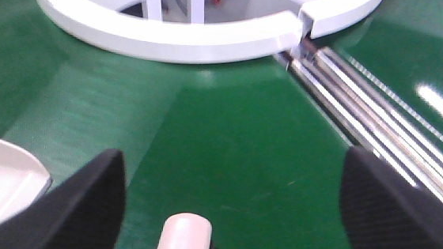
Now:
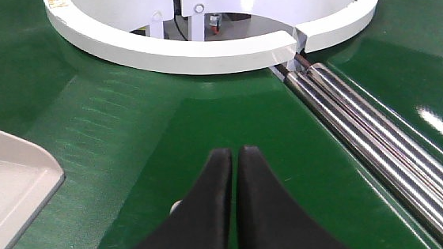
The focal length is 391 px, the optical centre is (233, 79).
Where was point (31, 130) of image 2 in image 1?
[16, 125]
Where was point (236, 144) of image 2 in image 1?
[236, 143]
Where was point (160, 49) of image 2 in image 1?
[155, 35]
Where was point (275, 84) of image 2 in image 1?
[278, 73]
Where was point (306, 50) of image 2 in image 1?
[312, 35]
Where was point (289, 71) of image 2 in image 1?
[293, 58]
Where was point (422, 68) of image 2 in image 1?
[435, 54]
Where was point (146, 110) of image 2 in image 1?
[140, 103]
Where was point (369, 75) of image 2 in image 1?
[379, 62]
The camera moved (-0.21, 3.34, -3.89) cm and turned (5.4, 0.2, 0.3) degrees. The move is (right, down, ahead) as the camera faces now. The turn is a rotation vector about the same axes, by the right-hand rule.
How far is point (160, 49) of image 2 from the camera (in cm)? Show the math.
In image 1: (155, 35)
Lens distortion: small
With the camera's turn undone = (155, 35) rotated by (-5.4, -0.2, -0.3) degrees = (154, 72)
Parallax in y = 72 - 49 = 23 px
Pixels from centre = 72 - 79 = -7 px
Depth = (focal length · move down - pixels from centre · move ahead) / parallax = (391 · 3.34 - (-7) · (-3.89)) / 23 = (1305.94 - 27.23) / 23 = 1278.71 / 23 = 55.6 cm
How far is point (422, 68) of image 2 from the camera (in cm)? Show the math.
In image 1: (435, 54)
Lens distortion: small
With the camera's turn undone = (435, 54) rotated by (-5.4, -0.2, -0.3) degrees = (433, 90)
Parallax in y = 90 - 68 = 22 px
Pixels from centre = 90 - 79 = 11 px
Depth = (focal length · move down - pixels from centre · move ahead) / parallax = (391 · 3.34 - 11 · (-3.89)) / 22 = (1305.94 - (-42.79)) / 22 = 1348.73 / 22 = 61.3 cm
